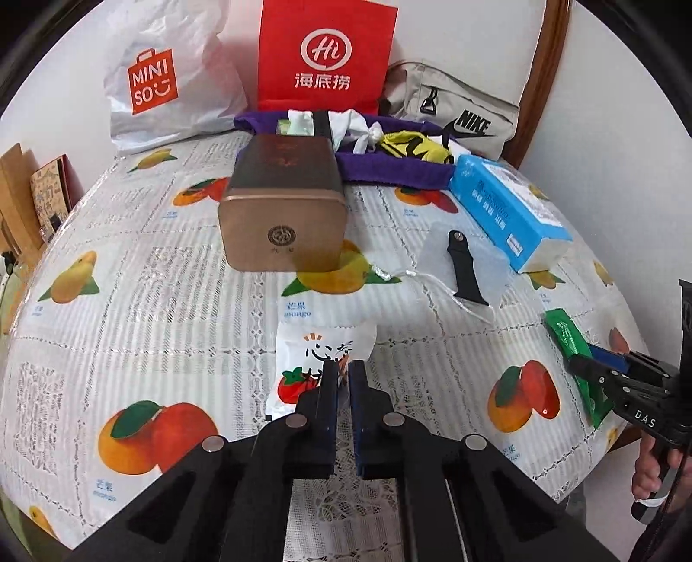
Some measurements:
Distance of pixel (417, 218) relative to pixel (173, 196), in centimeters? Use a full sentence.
The estimated distance from pixel (417, 218) to pixel (173, 196) is 26.5 centimeters.

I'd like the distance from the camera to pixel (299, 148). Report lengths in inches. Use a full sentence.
Pixel (299, 148) has a depth from the camera of 7.4 inches.

